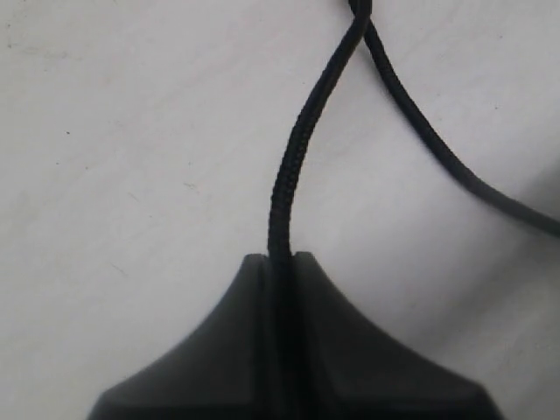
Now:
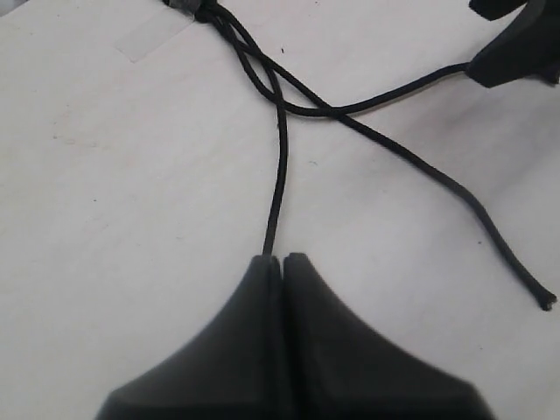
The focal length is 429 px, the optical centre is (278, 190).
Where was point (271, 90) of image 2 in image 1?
out of view
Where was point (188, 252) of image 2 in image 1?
[201, 203]
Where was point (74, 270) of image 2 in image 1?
[42, 230]
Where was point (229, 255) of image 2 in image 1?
[261, 207]
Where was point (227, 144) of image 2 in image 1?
[252, 43]
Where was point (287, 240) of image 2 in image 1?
[346, 183]
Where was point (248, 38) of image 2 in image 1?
out of view
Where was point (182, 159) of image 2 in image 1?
[187, 68]
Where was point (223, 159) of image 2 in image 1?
[247, 66]
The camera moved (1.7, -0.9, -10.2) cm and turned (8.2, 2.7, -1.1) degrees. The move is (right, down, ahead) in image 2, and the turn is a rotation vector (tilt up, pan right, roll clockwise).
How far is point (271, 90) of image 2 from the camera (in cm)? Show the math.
Same point in image 1: out of view, so can't triangulate
Depth ≈ 35.7 cm
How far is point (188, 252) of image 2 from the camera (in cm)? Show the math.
Same point in image 1: (201, 203)
Lens distortion: small
Corrected for the turn = (201, 203) rotated by (-8.2, -2.7, 1.1) degrees = (178, 264)
Parallax in y = 264 − 252 = 12 px
Pixels from centre = 264 − 190 = 74 px
Depth = (focal length × move down − pixels from centre × move ahead) / parallax = (429 × (-0.9) − 74 × (-10.2)) / 12 = (-386.1 − (-754.8)) / 12 = 368.7 / 12 = 30.7 cm
